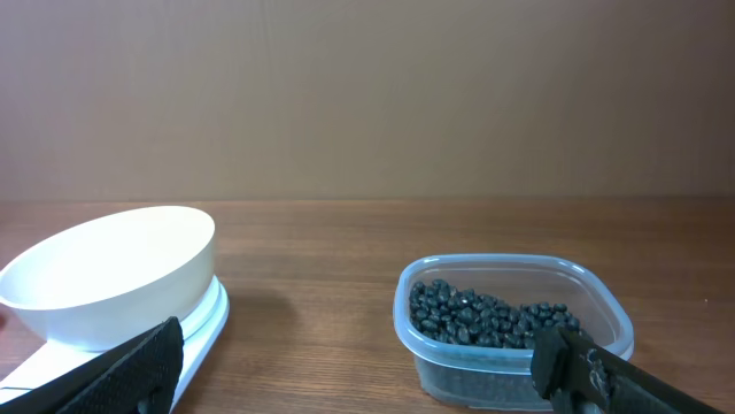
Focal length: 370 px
remaining end effector advance to the scale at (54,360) (cm) = 16
end effector approach distance the bowl at (116,275) (cm) = 23
the scale L-R distance from jaws (cm; use signs: + is left) = +27
the bowl at (116,275) left or right of hand = left
wrist image vertical delta from the gripper axis to the scale (cm; positive means down) = +18
